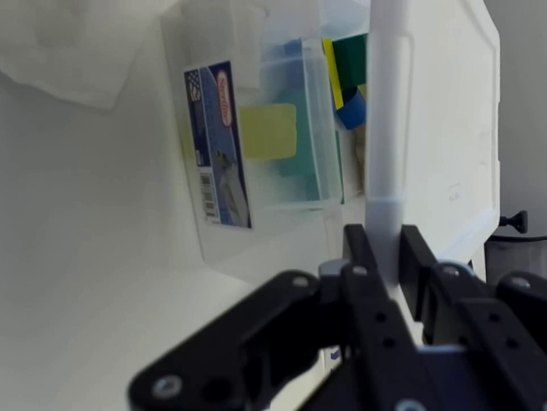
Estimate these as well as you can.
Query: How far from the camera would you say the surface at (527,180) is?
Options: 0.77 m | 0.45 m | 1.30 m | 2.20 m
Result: 2.20 m
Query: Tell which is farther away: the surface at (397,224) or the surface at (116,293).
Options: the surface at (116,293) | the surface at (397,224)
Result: the surface at (116,293)
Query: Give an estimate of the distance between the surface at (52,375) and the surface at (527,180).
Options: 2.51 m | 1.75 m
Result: 2.51 m
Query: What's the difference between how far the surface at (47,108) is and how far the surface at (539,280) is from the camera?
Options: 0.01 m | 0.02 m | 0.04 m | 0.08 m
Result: 0.08 m
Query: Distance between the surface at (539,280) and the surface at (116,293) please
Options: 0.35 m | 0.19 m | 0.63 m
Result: 0.19 m
